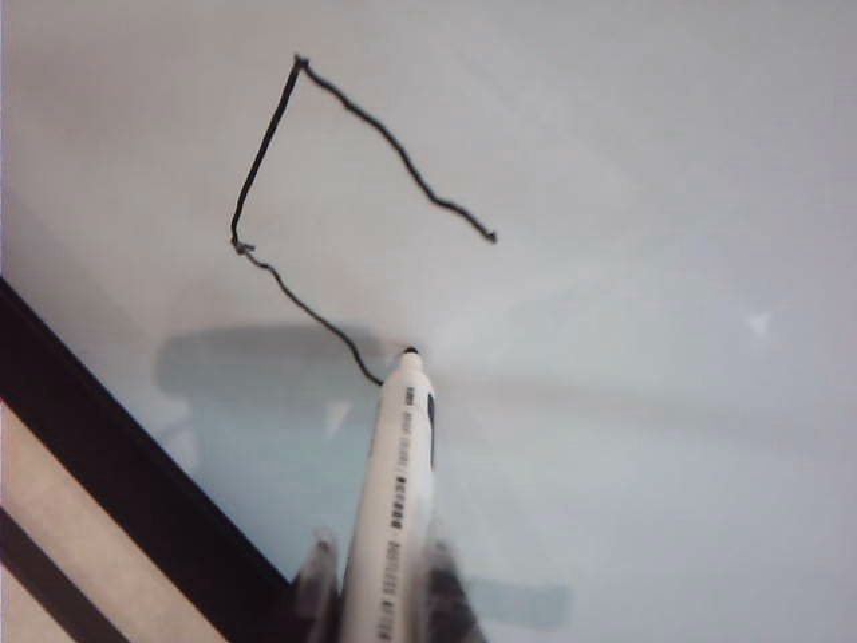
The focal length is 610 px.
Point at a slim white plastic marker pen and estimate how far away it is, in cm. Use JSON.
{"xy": [384, 569], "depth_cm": 9.2}
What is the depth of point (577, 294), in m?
0.147
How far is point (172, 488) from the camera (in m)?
0.294
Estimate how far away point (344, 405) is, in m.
0.211
